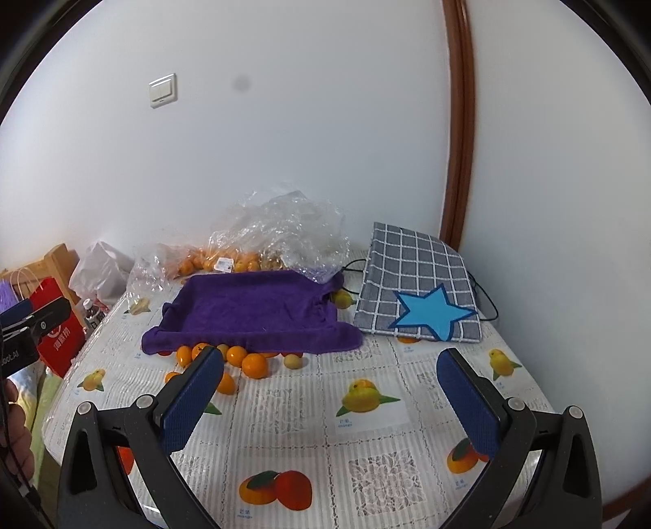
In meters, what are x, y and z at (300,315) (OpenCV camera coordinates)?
(-0.056, 0.074, 0.469)

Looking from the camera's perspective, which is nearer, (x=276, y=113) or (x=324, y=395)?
(x=324, y=395)

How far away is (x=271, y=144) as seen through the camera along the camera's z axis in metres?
0.573

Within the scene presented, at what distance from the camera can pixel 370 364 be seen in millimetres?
370

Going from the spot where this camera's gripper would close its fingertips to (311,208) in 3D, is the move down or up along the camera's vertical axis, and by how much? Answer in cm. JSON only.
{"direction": "up", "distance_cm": 19.2}

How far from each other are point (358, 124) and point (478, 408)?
2.166 ft

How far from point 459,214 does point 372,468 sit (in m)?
0.672

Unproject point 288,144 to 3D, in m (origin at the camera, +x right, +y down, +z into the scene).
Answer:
(-0.106, -0.340, 0.577)

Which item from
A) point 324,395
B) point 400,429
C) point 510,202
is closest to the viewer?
point 400,429

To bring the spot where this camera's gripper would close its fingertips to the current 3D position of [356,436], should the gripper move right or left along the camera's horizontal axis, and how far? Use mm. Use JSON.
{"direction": "right", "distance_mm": 32}

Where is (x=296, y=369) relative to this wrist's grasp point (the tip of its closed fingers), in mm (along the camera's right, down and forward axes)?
(-52, 106, 237)

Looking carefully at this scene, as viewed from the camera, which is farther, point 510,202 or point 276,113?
point 276,113

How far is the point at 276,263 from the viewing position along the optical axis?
60.5 centimetres

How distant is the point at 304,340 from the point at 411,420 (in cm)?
20.4

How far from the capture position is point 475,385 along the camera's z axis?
0.075 m

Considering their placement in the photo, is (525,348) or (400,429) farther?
(525,348)

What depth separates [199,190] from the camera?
614mm

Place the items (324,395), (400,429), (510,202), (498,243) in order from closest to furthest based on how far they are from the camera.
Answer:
(400,429) < (324,395) < (510,202) < (498,243)

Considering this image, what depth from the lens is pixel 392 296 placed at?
19.33 inches

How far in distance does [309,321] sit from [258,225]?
329 millimetres

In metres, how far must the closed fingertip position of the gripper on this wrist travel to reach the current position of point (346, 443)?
0.211

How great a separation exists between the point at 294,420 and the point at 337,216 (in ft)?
1.256

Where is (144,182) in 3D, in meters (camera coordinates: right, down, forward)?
(-0.560, -0.285, 0.570)

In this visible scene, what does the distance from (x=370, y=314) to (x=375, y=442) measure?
23.4cm

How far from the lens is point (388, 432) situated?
26.6 cm

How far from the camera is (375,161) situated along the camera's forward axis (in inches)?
24.32

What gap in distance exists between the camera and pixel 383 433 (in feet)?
0.870
